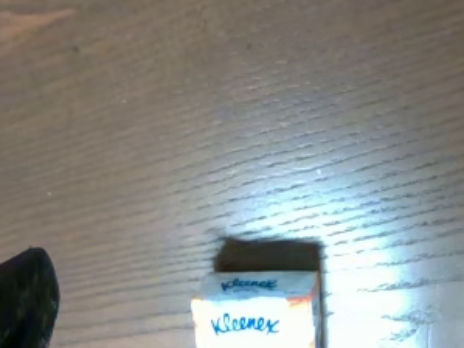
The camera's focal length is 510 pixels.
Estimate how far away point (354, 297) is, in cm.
22.9
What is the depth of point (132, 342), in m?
0.253
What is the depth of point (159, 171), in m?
0.235
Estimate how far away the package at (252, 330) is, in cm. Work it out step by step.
Actual span ≈ 5.3 cm
Opposite edges: (195, 333), (319, 328)
Apparent span = √((319 - 195)² + (333 - 328)²) = 124 px
Depth = focal length · actual span / apparent span = 510 · 5.3 / 124 = 21.8 cm
